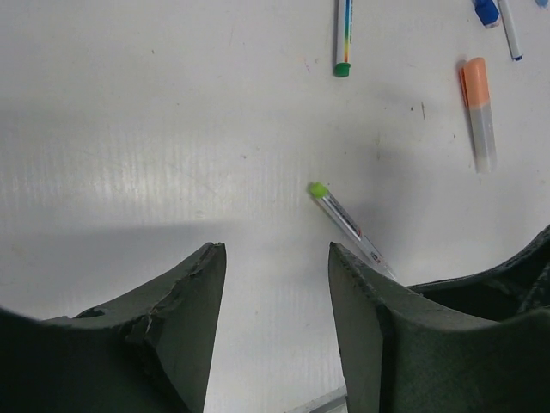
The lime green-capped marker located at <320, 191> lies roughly 3.8 inches from the fingertips.
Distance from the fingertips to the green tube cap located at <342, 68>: 6.1 inches.
